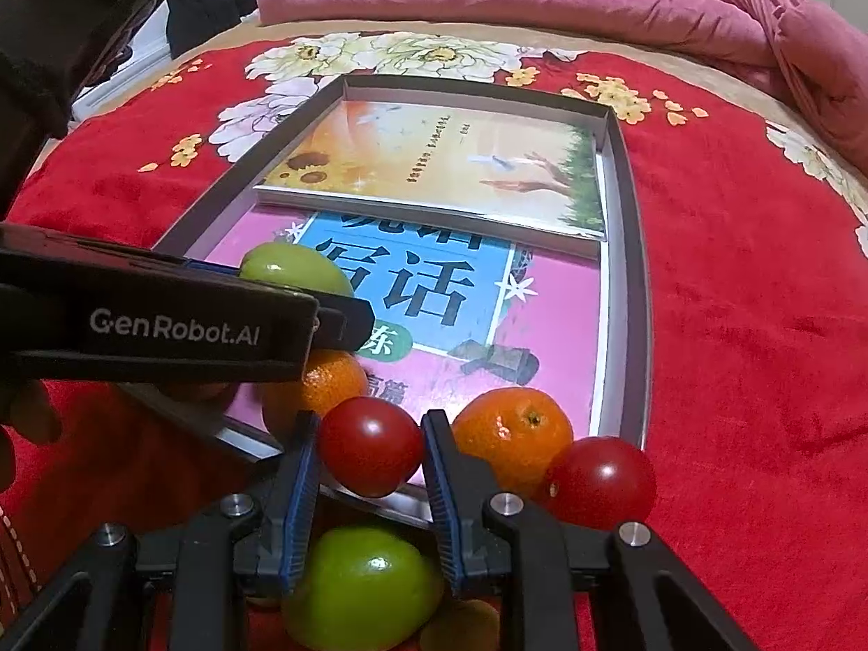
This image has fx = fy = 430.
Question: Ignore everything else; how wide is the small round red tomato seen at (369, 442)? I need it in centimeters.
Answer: 2.5 centimeters

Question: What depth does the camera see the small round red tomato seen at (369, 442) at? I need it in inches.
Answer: 4.0 inches

